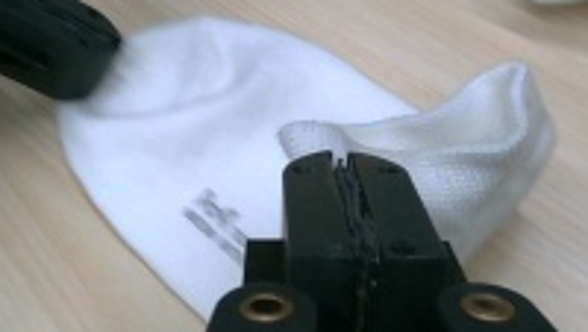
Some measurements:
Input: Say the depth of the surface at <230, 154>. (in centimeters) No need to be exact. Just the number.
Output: 18
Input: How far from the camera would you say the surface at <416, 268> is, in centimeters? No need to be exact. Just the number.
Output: 7
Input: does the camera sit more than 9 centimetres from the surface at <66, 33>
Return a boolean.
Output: True
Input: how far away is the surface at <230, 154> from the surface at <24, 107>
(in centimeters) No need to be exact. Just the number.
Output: 7
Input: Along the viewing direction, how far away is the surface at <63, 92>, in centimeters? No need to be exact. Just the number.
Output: 19
